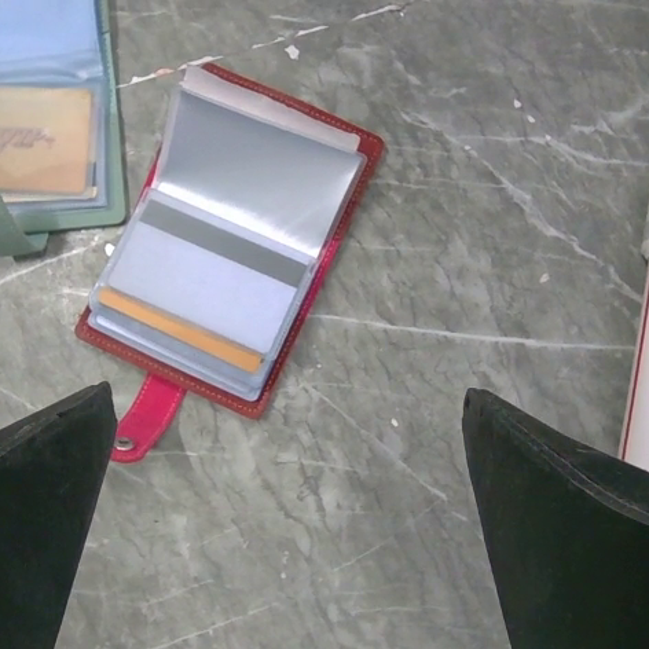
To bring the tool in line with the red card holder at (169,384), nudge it left.
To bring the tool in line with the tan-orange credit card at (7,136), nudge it left.
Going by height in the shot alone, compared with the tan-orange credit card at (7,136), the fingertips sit lower.
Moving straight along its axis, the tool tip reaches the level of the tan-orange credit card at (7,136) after 7.4 inches.
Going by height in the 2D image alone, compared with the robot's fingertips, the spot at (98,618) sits lower.
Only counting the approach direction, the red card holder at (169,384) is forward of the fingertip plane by 3.6 inches.
